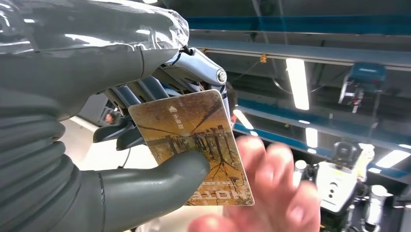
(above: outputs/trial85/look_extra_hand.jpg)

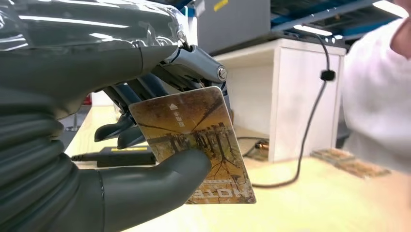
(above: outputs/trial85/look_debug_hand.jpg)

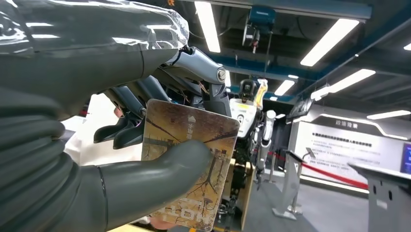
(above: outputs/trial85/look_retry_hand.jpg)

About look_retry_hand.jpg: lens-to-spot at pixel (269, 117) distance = 2.04m.
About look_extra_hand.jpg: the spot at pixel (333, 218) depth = 1.65m.
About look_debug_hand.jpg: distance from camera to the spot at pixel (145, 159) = 0.41m.
